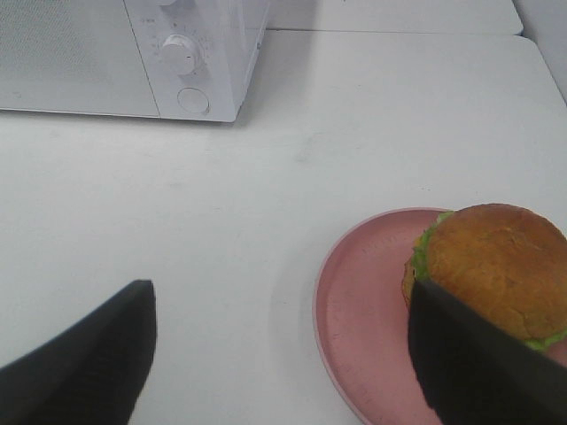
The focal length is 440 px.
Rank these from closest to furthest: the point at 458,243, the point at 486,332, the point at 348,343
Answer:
the point at 486,332, the point at 458,243, the point at 348,343

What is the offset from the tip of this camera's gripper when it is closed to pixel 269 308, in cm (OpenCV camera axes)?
(-1.3, 6.8, 26.7)

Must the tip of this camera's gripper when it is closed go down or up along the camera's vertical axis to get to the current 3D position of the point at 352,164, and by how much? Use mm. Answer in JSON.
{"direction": "up", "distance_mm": 67}

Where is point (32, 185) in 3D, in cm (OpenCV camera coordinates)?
(-27.8, -1.1, 49.3)

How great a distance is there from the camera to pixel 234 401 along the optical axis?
33.9cm

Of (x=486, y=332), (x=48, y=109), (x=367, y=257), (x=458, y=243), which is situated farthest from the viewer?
(x=48, y=109)

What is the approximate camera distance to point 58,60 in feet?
1.617

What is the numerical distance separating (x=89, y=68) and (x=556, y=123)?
1.797ft

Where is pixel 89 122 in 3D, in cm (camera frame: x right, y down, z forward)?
(-24.4, -9.2, 56.1)

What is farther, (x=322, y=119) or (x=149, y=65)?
(x=322, y=119)

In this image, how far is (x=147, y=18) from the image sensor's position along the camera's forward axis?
439 millimetres

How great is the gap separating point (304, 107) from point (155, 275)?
0.932ft

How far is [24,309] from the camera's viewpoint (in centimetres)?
39.5

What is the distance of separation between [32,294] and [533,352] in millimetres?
428

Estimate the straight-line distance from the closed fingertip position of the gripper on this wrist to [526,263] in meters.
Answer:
0.220

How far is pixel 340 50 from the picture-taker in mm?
652

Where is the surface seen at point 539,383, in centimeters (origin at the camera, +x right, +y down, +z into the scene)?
(4.1, 3.0, 7.2)

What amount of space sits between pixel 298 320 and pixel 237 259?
8.3cm

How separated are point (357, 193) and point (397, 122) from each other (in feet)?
0.421

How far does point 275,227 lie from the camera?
0.444m

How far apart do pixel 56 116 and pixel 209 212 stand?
26.9cm

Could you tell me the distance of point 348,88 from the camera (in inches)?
23.24

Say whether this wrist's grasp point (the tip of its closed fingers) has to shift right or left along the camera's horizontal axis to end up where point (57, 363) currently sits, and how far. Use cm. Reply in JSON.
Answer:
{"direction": "left", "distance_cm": 3.9}

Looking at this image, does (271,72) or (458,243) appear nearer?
(458,243)

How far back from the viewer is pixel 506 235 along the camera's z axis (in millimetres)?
294

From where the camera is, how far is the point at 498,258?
0.947ft

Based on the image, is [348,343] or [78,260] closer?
[348,343]
